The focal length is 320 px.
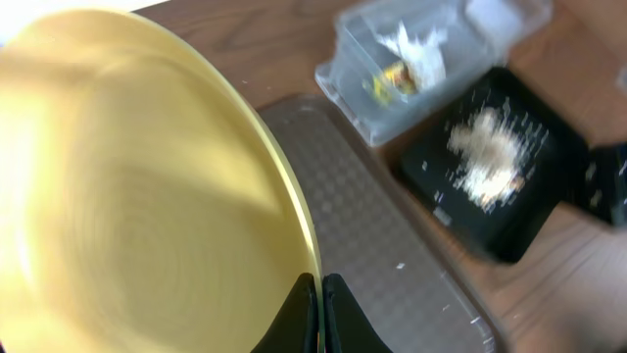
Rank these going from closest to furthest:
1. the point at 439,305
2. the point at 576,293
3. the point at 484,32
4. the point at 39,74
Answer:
1. the point at 39,74
2. the point at 439,305
3. the point at 576,293
4. the point at 484,32

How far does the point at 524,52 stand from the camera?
564mm

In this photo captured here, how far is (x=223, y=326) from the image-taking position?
145 mm

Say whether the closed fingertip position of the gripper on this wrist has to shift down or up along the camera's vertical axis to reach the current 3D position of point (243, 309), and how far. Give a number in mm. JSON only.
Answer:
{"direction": "down", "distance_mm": 25}

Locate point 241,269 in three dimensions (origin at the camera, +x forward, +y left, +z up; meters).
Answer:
(0.143, 0.034, -0.041)

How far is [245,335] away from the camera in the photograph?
140mm

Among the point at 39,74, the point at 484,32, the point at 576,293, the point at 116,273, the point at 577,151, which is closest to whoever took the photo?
the point at 39,74

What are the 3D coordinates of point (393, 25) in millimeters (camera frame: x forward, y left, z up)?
(449, -109, 216)

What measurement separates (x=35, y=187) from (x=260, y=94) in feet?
0.979

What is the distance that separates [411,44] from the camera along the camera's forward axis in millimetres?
438

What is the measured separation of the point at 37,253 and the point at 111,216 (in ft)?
0.147

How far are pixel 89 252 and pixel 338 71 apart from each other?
0.370m

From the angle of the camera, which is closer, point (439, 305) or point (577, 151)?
point (439, 305)

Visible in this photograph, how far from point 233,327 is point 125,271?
0.210 ft

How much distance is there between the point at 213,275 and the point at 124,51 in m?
0.105

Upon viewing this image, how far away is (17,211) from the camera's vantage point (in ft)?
0.507

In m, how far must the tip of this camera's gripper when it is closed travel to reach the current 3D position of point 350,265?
0.279

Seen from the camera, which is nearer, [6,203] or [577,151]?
[6,203]

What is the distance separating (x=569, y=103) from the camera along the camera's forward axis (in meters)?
0.539

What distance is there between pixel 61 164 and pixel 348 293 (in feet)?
0.510

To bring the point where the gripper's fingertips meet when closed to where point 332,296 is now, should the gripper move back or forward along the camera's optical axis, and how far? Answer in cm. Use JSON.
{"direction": "back", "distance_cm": 1.9}

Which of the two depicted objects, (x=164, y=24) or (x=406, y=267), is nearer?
(x=406, y=267)

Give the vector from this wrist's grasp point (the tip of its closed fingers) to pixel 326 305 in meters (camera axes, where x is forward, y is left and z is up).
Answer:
(-0.022, -0.003, 0.004)

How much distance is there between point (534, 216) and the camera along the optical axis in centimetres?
39.9

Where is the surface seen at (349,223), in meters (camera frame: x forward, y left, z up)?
(0.382, -0.039, -0.054)

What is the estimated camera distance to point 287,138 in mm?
406

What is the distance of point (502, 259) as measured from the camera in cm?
37.2
